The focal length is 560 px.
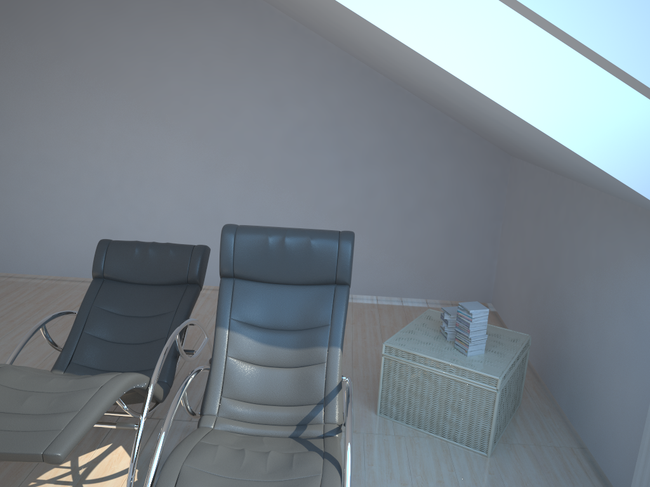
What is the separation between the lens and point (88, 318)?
347 centimetres

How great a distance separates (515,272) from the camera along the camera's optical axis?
490 cm

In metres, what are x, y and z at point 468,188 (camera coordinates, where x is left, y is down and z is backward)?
(-1.35, -0.52, -5.32)

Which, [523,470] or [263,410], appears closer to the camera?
[263,410]

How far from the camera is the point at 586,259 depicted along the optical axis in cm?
350

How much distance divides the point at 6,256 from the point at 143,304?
2.97 m

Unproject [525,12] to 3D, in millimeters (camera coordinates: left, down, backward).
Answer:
(-353, -407, -991)

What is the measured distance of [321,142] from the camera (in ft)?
17.3

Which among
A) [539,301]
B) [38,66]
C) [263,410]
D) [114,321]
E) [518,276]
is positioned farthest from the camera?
[38,66]

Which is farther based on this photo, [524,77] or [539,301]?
[539,301]

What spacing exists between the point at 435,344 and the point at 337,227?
2187mm

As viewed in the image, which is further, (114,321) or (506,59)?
(114,321)

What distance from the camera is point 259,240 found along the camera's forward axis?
121 inches

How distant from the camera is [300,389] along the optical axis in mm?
2863

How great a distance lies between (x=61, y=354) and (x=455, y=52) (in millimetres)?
2704

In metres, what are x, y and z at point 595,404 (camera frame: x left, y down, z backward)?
(-1.57, 0.94, -3.26)

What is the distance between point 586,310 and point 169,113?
3.91 m

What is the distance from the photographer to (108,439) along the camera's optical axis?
324cm

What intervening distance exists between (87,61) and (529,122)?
4.30 metres

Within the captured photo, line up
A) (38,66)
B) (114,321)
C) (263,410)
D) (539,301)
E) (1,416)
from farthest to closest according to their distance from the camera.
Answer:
(38,66) → (539,301) → (114,321) → (263,410) → (1,416)

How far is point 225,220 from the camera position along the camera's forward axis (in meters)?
5.50

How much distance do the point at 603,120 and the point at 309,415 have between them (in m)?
1.89

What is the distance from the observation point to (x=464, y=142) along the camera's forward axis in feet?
17.1
